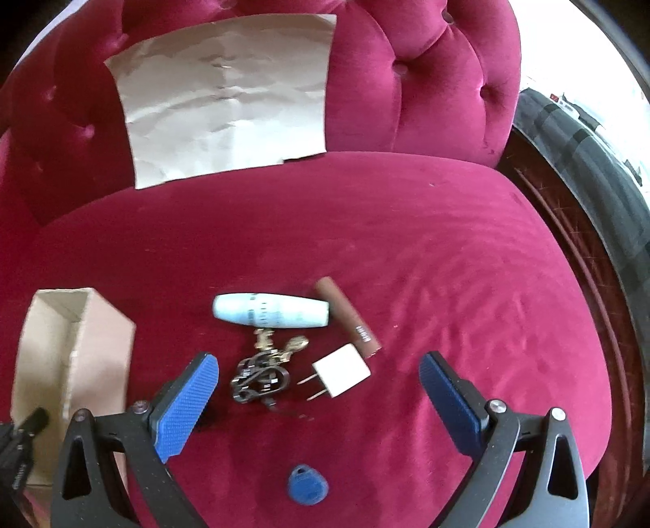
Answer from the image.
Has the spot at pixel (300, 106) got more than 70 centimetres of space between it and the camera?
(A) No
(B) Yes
(A)
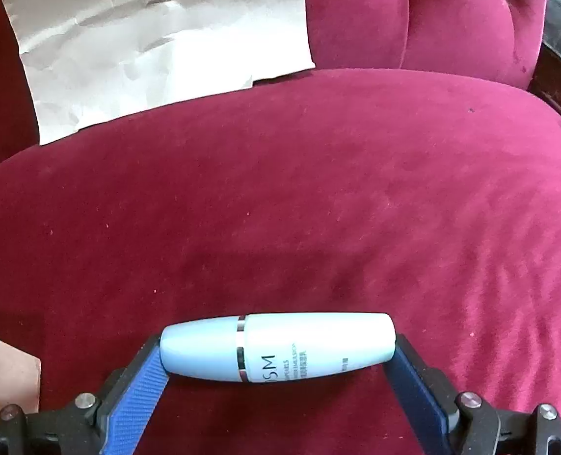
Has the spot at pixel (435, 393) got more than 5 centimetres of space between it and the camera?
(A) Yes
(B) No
(A)
